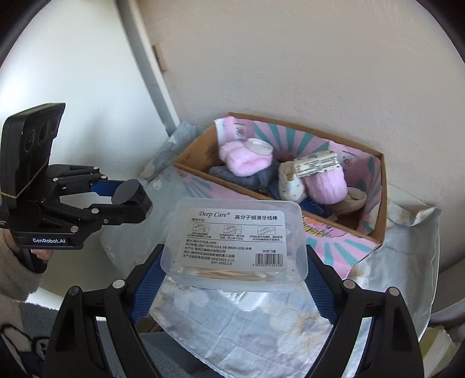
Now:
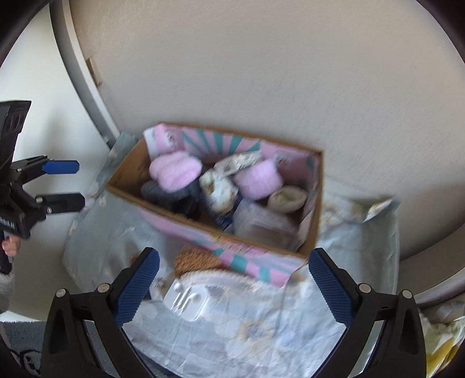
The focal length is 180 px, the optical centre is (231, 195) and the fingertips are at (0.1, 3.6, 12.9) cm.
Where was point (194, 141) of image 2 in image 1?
[265, 134]
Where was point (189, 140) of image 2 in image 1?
[260, 132]
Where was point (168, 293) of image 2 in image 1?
[225, 280]
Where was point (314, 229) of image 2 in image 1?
[382, 220]
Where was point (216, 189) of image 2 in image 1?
[294, 179]
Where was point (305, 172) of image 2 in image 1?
[366, 174]
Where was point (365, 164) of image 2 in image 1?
[416, 171]
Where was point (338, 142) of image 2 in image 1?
[396, 146]
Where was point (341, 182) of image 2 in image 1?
[394, 186]
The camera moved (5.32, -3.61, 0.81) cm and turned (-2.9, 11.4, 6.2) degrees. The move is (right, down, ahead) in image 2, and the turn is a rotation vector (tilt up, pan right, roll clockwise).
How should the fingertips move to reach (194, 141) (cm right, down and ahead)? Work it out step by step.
In image 1: (265, 134)
Lens distortion: too large to triangulate
Depth by eye ≈ 30.9 cm
Right of the camera ≈ -6.6 cm
Down from the camera ≈ -9.7 cm
From the fingertips = (right, down, depth) - fingertips = (-6.6, -9.7, 30.9) - (0.1, 3.6, 12.9) = (-6.7, -13.3, 18.0) cm
If I closed now, would that point be between the fingertips? no
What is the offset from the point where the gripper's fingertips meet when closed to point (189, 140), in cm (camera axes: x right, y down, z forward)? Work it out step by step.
In image 1: (260, 132)
Lens distortion: too large to triangulate
Depth by eye ≈ 30.9 cm
Right of the camera ≈ -7.7 cm
Down from the camera ≈ -10.0 cm
From the fingertips = (right, down, depth) - fingertips = (-7.7, -10.0, 30.9) - (0.1, 3.6, 12.9) = (-7.8, -13.6, 18.0) cm
If I closed now, would that point be between the fingertips? no
